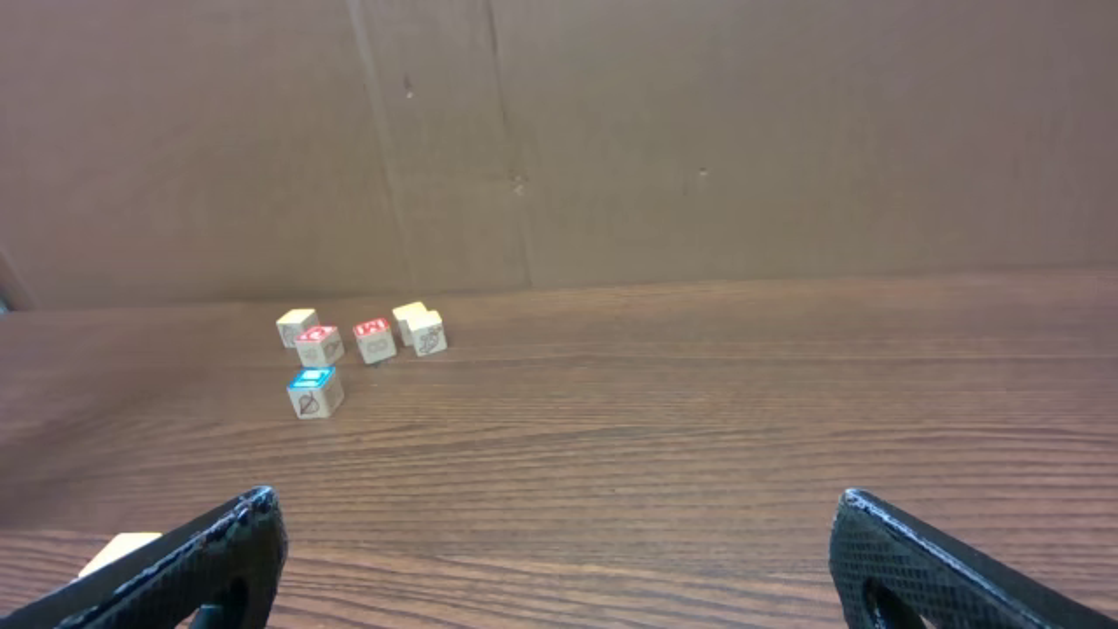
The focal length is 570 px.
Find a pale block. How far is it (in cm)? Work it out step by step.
Pixel: (320, 346)
Edge pixels: (296, 345), (343, 345)
Apparent size = 343 - 296 = 47 px
Actual size ~ 4.2 cm
Depth = focal length * actual size / apparent size = 570 * 4.2 / 47 = 50.9 cm
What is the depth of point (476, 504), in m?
0.358
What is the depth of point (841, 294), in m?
0.548
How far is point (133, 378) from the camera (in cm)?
57.7
